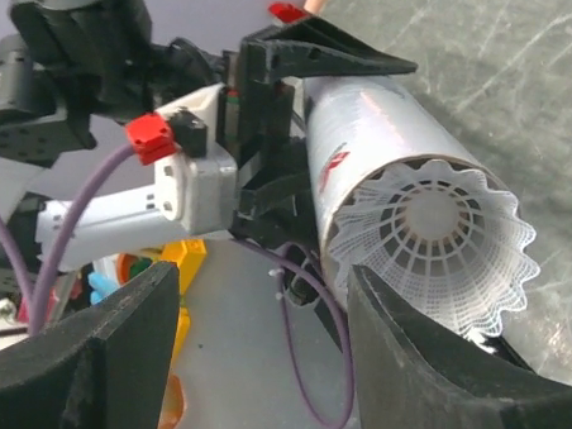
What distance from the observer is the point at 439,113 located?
0.521 meters

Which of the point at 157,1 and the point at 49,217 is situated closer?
the point at 49,217

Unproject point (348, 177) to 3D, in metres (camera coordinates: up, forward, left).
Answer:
(0.013, 0.187, -0.021)

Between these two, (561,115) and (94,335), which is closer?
(94,335)

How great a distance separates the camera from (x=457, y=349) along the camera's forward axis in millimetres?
87

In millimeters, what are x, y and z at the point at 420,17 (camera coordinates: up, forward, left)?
(207, 570, -141)

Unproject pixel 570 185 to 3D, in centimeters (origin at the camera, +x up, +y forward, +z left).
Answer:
(2.2, 40.6, -21.0)

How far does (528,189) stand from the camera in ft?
1.416

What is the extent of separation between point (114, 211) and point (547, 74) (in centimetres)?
40.1

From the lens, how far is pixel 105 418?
0.287ft

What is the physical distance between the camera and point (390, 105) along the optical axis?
26.1 cm

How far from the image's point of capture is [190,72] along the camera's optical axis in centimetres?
33.8

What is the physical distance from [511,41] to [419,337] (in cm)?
45.1

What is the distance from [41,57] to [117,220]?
226 mm

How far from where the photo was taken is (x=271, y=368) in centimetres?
63.9

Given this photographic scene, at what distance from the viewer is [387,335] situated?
0.303 ft

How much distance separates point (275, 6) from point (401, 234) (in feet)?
2.027

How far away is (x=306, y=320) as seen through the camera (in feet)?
1.990

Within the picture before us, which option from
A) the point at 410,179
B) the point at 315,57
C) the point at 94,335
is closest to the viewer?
the point at 94,335

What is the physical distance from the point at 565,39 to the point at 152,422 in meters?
0.442

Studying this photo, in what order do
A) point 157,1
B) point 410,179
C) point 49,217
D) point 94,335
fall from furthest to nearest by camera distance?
point 157,1 > point 49,217 > point 410,179 > point 94,335

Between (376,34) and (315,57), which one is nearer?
(315,57)

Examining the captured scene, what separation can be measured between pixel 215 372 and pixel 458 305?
1.938 feet
